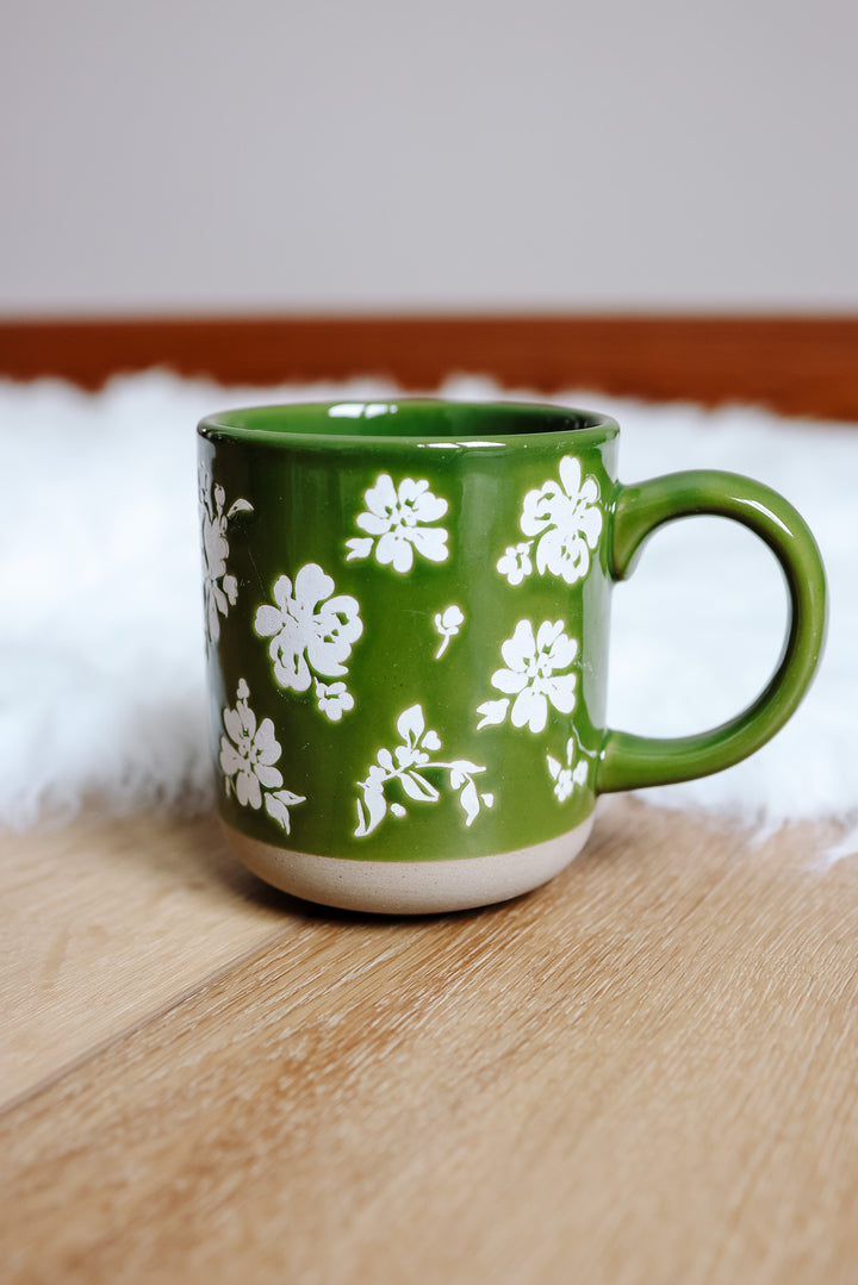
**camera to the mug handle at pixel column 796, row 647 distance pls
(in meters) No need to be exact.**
Depth: 0.37 meters.

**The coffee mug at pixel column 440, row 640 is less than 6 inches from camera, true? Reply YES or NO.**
NO

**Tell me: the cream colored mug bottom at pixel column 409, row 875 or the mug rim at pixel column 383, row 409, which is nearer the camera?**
The cream colored mug bottom, by the look of it.

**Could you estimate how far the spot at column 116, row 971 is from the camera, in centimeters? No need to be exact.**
35 centimeters, roughly.

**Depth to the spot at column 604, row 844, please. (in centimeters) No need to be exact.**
About 40 centimeters.

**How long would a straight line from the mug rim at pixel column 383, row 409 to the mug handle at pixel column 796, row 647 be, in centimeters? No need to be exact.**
I'd say 11 centimeters.

